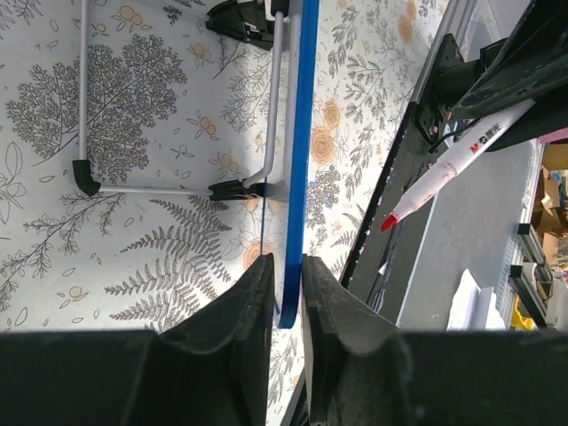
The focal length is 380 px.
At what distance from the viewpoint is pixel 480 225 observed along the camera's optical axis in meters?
0.719

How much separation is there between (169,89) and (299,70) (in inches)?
8.08

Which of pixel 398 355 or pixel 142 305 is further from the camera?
pixel 142 305

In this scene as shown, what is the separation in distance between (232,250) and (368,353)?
31.2 centimetres

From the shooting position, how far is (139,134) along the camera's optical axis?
0.289 metres

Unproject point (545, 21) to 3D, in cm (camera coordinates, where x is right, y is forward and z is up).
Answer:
(10.6, 15.1, 7.8)

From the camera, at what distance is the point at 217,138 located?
13.17 inches

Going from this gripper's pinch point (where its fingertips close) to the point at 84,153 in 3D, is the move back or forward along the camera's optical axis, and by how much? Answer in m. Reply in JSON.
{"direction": "forward", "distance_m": 0.110}

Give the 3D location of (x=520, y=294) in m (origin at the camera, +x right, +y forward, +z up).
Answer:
(0.554, 0.869, -0.190)

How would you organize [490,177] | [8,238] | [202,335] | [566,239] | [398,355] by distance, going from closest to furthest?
[398,355]
[202,335]
[8,238]
[490,177]
[566,239]

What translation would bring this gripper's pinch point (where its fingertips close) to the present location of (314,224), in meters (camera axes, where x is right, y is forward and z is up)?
(0.031, 0.267, 0.008)

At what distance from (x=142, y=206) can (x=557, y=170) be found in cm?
371.7

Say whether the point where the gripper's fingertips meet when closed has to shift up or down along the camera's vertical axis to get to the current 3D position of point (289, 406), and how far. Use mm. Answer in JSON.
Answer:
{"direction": "down", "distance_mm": 180}

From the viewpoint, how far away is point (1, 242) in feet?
0.763

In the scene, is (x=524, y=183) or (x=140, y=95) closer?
(x=140, y=95)

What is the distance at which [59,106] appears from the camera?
0.254 metres

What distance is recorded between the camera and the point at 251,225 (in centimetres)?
35.9

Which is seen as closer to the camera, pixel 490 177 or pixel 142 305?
pixel 142 305

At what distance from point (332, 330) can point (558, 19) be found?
16.0cm

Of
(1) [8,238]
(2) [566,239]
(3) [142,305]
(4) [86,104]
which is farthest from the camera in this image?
(2) [566,239]

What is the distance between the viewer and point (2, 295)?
23.2 cm

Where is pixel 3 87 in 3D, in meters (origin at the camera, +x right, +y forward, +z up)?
(-0.170, 0.234, 0.076)

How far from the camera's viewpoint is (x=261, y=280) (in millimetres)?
108

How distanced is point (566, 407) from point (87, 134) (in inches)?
11.49

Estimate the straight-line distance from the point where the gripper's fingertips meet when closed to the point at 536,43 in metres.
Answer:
0.133

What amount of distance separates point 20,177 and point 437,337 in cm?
27.3

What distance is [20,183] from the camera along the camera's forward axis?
0.784 ft
